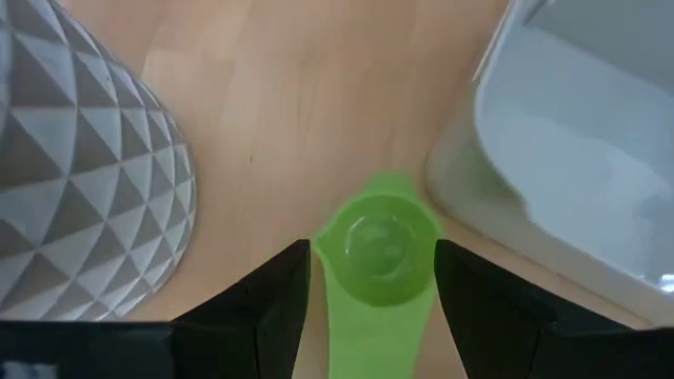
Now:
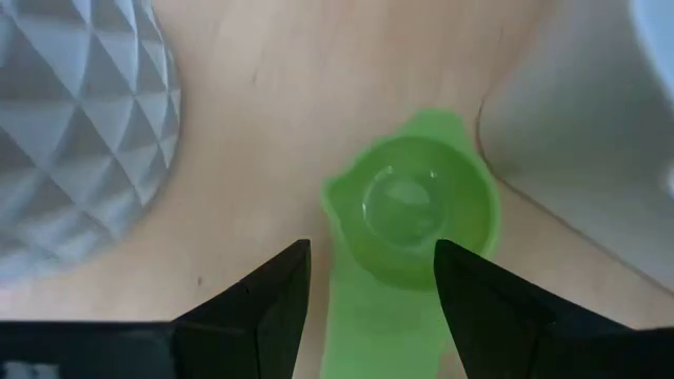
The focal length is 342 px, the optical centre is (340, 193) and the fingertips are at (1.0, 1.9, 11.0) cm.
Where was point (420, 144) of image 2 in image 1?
[382, 198]
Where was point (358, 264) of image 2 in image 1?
[348, 294]
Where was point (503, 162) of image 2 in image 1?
[445, 205]
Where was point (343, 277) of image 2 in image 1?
[339, 306]
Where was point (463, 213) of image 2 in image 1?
[420, 246]
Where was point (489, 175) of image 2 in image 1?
[437, 215]
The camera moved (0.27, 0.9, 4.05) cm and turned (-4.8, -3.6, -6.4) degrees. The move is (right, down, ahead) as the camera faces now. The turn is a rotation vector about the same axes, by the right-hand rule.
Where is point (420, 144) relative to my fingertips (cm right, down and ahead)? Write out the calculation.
Match in image 1: (382, 198)
Lens distortion: small
With the camera's turn undone = (382, 198) rotated by (4.8, 3.6, 6.4) degrees = (405, 175)
Parallax in y = 175 − 144 = 31 px
Pixels from centre = 175 − 193 = -18 px
Depth = (focal length × move down − pixels from centre × move ahead) / parallax = (342 × 0.9 − (-18) × 4.05) / 31 = (307.8 − (-72.9)) / 31 = 380.7 / 31 = 12.3 cm
Right of the camera = (x − centre x) × depth / focal length = (420 − 340) × 12.3 / 342 = 2.9 cm
Down from the camera = (y − centre y) × depth / focal length = (144 − 193) × 12.3 / 342 = -1.8 cm
From the fingertips = (right, down, depth) − fingertips = (2.9, -1.8, 12.3) − (1.0, 1.9, 11.0) = (1.9, -3.7, 1.3) cm
Between the fingers? no
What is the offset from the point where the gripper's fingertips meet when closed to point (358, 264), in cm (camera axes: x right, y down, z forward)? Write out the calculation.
Match in image 1: (348, 294)
Lens distortion: small
With the camera's turn undone = (348, 294) rotated by (4.8, 3.6, 6.4) degrees = (360, 265)
Parallax in x = 360 − 358 = 2 px, too small to triangulate
Depth by eye ≈ 12.7 cm
Right of the camera = (x − centre x) × depth / focal length = (358 − 340) × 12.7 / 342 = 0.7 cm
Down from the camera = (y − centre y) × depth / focal length = (264 − 193) × 12.7 / 342 = 2.6 cm
From the fingertips = (right, down, depth) − fingertips = (0.7, 2.6, 12.7) − (1.0, 1.9, 11.0) = (-0.3, 0.7, 1.7) cm
Between the fingers? maybe
